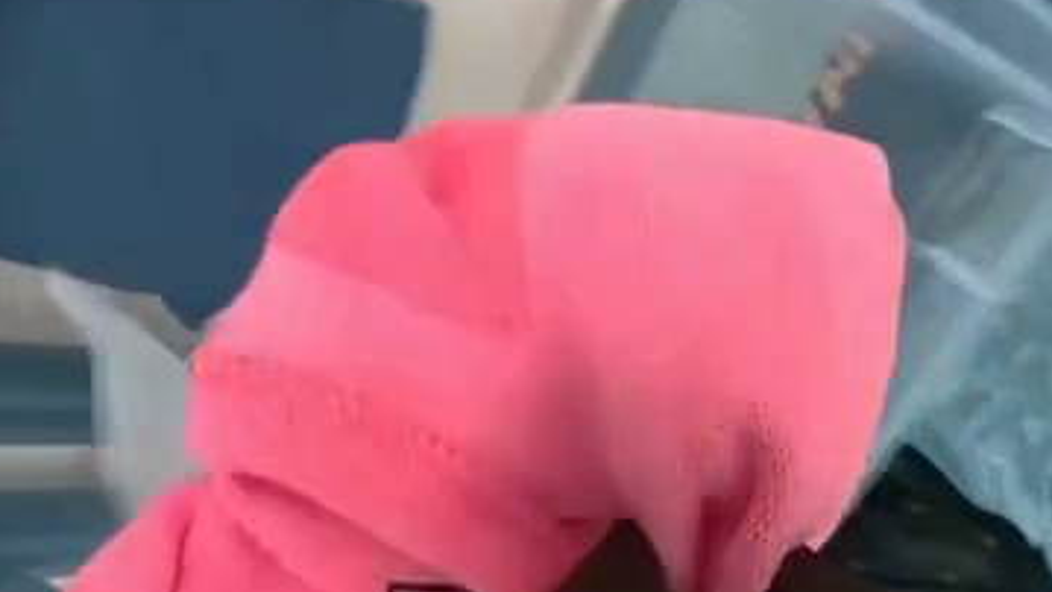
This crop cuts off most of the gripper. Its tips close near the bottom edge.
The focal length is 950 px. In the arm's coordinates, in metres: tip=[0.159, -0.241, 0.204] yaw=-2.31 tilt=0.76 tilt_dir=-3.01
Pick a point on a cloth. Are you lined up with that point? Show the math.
Cloth: at (83, 71)
Going straight down, the gripper lands at: (203, 34)
Offset right in the picture ≈ -0.025 m
Offset up in the picture ≈ -0.004 m
Picture right, in the arm's axes = (cos(yaw), sin(yaw)) = (cos(-2.31), sin(-2.31)) = (-0.674, -0.739)
Picture up, in the arm's axes = (-sin(yaw), cos(yaw)) = (0.739, -0.674)
Move = offset right × picture right + offset up × picture up = -0.025 × (-0.674, -0.739) + (-0.004) × (0.739, -0.674) = (0.014, 0.021) m
New position = tip + move = (0.159, -0.241) + (0.014, 0.021) = (0.173, -0.220) m
Length of the move = √(0.014² + 0.021²) = 0.025 m
Lined up (within 0.02 m)? 0.025 ≥ 0.02, so no
